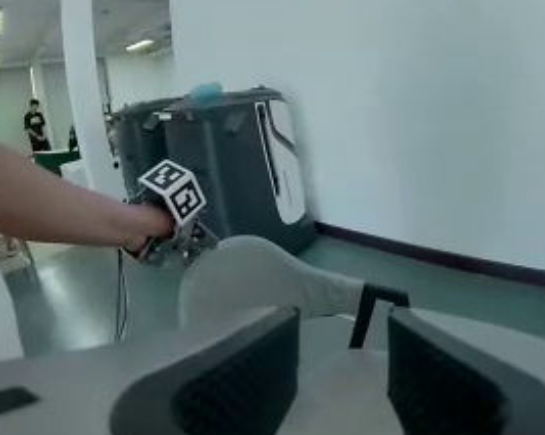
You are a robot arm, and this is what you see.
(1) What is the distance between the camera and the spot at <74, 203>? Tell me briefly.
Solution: Estimated at 44cm.
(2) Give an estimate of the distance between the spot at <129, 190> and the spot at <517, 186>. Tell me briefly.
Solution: They're about 264cm apart.
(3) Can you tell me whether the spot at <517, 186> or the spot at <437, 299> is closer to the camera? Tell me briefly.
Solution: The spot at <517, 186>, it seems.
